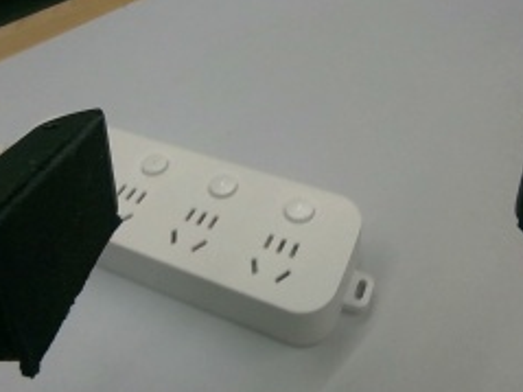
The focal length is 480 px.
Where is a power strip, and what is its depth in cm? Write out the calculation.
Location: (235, 237)
Endpoints: (212, 309), (253, 170)
Size in the image = sqrt((253 - 212)^2 + (309 - 170)^2) = 145 px
Physical size: about 7.3 cm
Distance = focal length * physical size / size in the image = 480 * 7.3 / 145 = 24.2 cm
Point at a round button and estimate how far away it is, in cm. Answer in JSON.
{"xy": [154, 165], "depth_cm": 25.7}
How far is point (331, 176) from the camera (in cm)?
29.1
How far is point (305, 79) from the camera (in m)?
0.363
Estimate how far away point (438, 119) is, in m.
0.325
